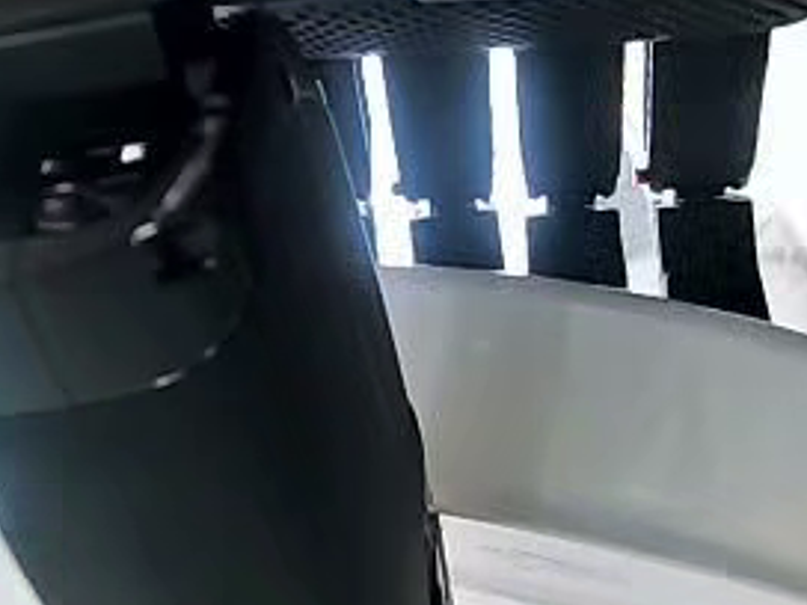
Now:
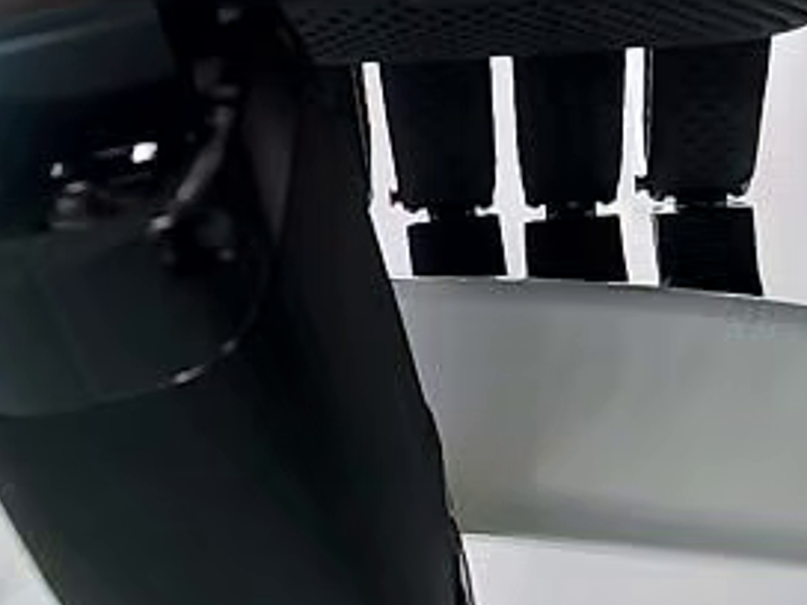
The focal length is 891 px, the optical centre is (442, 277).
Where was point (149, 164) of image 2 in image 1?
on the gripper
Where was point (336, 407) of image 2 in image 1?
on the gripper
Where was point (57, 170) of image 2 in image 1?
on the gripper
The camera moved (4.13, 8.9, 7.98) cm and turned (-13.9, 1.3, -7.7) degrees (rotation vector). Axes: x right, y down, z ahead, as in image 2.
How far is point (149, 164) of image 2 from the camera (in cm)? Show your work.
Match in image 1: it moves with the camera, so can't triangulate
Estimated depth ≈ 5.6 cm
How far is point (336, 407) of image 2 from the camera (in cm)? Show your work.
Match in image 1: it moves with the camera, so can't triangulate
Estimated depth ≈ 6.3 cm
